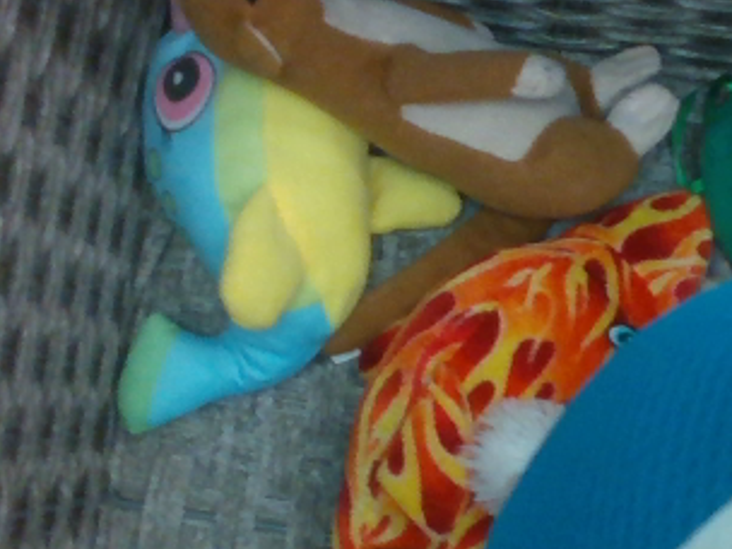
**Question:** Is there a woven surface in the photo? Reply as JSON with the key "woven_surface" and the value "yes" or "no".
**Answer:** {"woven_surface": "yes"}

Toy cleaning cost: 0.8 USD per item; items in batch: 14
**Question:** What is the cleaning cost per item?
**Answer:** 0.8 USD per item

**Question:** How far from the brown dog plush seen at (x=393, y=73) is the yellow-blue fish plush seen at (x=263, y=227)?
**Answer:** 8.2 cm.

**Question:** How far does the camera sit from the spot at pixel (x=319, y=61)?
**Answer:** 55.1 cm.

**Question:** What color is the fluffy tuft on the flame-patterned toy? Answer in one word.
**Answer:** White

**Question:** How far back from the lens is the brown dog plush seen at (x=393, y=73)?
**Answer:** 55.0 cm.

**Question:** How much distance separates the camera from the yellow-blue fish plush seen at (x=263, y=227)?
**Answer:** 58.0 cm.

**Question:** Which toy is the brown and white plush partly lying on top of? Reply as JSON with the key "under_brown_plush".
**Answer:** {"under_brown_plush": "blue and yellow plush"}

